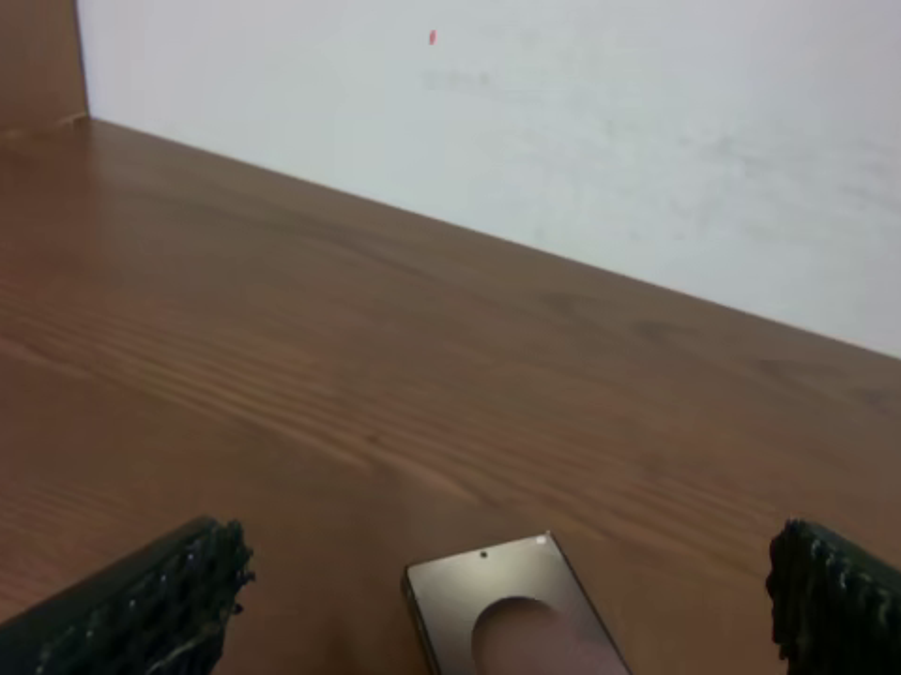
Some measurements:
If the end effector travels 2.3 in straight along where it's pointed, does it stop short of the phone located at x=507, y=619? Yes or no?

Yes.

